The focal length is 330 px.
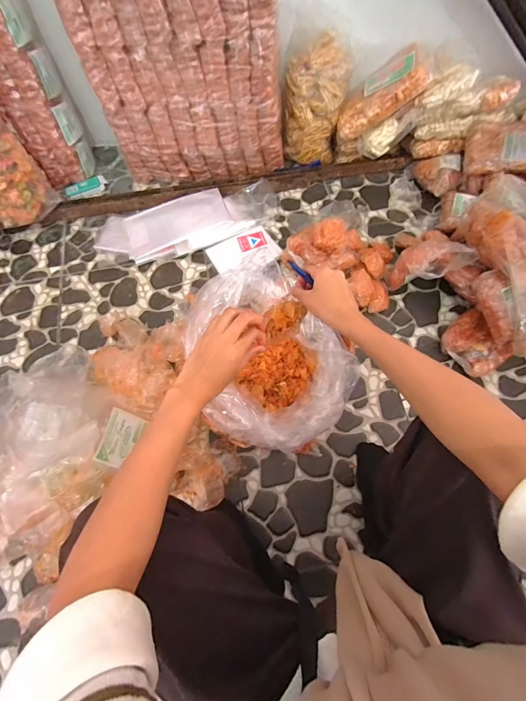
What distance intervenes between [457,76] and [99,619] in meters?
1.150

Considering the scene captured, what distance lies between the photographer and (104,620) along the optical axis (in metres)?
0.223

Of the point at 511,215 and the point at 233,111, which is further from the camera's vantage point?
the point at 233,111

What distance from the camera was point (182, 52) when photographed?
733 millimetres

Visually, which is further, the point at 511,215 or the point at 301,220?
the point at 301,220

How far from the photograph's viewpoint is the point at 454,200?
0.911 metres

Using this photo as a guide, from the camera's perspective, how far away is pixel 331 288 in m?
0.417

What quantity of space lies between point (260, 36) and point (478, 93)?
1.799 feet

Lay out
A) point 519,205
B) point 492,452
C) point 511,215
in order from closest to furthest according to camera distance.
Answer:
point 492,452 < point 511,215 < point 519,205

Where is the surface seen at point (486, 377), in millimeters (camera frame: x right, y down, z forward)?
(514, 62, 762)

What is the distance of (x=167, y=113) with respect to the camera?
837 mm

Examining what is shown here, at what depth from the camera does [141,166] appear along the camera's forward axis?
96.6 cm

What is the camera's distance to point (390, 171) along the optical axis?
102.2 centimetres

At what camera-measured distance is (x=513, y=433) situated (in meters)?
0.284

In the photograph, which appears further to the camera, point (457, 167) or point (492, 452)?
point (457, 167)

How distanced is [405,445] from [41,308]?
0.905 metres

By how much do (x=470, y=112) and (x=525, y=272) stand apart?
0.499 meters

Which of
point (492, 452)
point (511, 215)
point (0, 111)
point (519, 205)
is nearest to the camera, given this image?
point (492, 452)

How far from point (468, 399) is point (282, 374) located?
1.428ft

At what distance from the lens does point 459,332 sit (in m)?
0.759

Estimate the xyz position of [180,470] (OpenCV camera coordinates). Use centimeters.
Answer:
(-17.3, 25.2, 69.2)

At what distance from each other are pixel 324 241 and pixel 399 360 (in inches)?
20.26

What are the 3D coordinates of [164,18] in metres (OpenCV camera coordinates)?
(-0.201, -0.681, 0.677)
